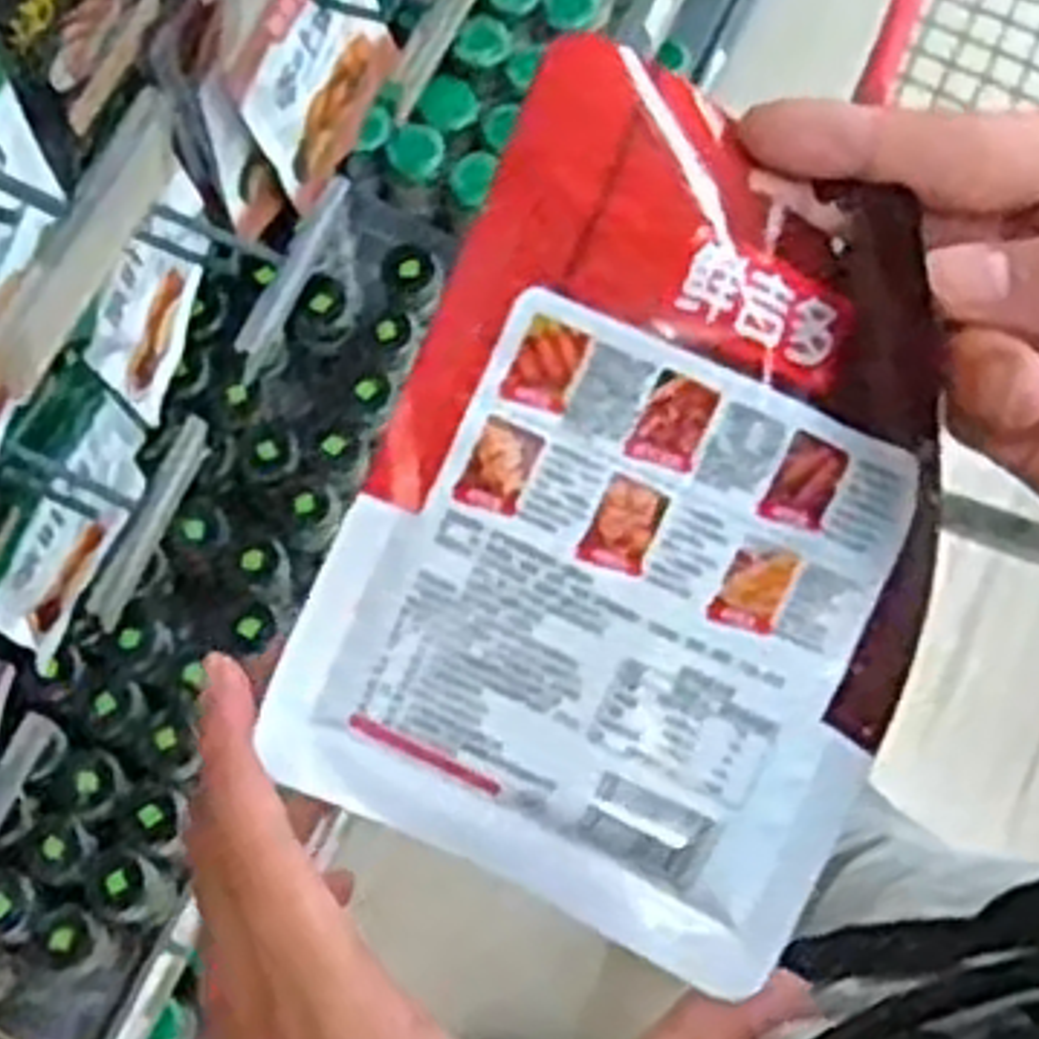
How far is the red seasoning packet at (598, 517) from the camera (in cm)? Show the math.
Edge pixels: (898, 192), (572, 922)
True size ~ 17.5 cm
Size in pixels = sqrt((898 - 572)**2 + (922 - 192)**2) = 799 px
Focal length ~ 1620 px
Depth = focal length * true size / size in pixels = 1620 * 17.5 / 799 = 35.5 cm
